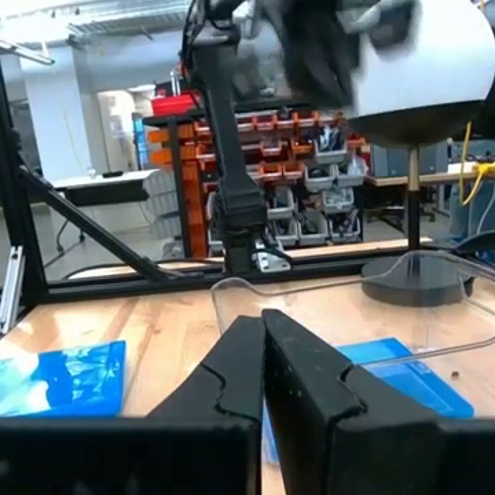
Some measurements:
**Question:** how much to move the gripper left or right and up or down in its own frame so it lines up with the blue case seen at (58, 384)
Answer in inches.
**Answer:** Shift 6.9 inches left and 9.1 inches down.

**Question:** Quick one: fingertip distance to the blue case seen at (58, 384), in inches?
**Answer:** Close to 15.8 inches.

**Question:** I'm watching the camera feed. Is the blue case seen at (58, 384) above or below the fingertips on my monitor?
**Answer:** In the picture, the blue case seen at (58, 384) is below the fingertips.

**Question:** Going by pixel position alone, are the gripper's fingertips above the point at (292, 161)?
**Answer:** No.

